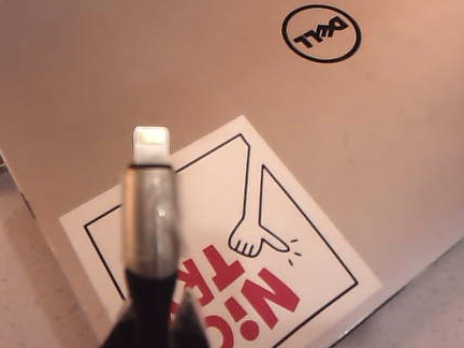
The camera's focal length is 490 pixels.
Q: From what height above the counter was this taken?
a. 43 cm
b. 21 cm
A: b. 21 cm
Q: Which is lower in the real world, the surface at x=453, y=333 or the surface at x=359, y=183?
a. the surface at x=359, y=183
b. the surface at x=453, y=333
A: b. the surface at x=453, y=333
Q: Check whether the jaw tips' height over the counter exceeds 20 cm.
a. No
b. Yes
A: a. No
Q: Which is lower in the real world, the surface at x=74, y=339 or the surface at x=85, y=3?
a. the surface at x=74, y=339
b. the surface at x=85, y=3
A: a. the surface at x=74, y=339
